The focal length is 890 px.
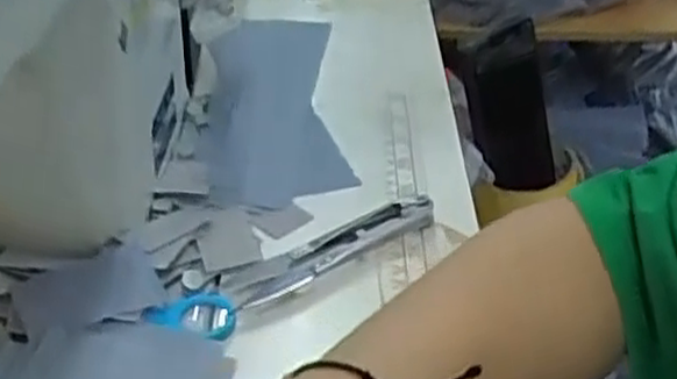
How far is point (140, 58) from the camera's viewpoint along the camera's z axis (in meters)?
0.387

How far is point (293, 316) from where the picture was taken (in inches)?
15.11

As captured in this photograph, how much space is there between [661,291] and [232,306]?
0.566 ft

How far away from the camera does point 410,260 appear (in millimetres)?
409

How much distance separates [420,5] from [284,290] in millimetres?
371

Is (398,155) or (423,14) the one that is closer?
(398,155)

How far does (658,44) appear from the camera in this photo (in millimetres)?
766

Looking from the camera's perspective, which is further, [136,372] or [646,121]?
[646,121]

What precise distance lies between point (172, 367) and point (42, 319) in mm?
57

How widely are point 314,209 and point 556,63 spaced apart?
378mm

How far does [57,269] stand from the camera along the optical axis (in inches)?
14.86

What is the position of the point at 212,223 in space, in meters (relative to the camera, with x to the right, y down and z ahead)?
(-0.059, 0.016, 0.414)

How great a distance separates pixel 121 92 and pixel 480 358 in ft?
0.617

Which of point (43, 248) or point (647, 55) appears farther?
point (647, 55)

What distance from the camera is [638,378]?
0.356 m

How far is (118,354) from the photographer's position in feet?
1.123

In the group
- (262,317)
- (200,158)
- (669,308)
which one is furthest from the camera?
(200,158)

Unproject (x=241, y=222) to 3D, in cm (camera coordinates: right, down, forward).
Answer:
(-4.6, 1.6, 41.9)

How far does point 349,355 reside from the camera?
30.8 cm

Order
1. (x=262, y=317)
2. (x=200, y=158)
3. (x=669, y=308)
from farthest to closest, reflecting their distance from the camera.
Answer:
(x=200, y=158) → (x=262, y=317) → (x=669, y=308)

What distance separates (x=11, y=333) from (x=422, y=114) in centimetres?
26.1

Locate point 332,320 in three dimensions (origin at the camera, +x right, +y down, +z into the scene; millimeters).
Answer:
(-3, 57, 384)

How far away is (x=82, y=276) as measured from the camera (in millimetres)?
374
